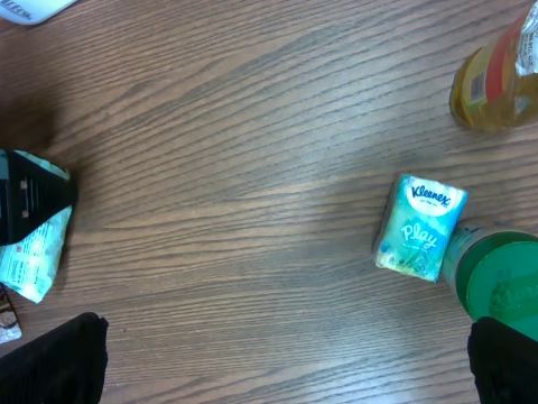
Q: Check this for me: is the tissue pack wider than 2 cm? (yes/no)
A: Yes
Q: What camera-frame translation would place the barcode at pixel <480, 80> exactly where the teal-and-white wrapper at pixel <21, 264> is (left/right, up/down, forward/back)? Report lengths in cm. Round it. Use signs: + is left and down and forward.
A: (37, 13, 12)
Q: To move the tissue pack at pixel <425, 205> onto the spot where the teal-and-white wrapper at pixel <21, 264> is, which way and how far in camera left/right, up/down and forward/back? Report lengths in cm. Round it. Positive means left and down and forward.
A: (35, 6, 7)
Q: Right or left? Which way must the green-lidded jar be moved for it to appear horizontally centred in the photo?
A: left
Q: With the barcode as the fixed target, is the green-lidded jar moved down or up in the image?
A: up
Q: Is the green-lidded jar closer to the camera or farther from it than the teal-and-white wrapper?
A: closer
